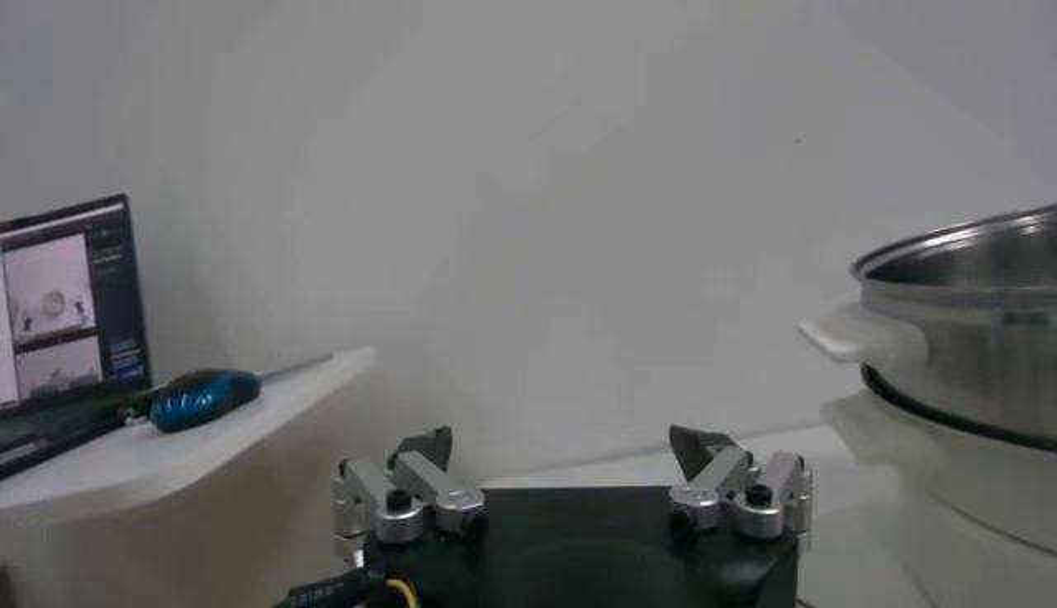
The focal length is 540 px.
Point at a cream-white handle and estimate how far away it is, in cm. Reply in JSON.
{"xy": [861, 336], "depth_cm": 29.9}
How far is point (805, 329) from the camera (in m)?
0.343
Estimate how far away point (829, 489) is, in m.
0.499
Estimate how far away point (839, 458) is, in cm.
54.5
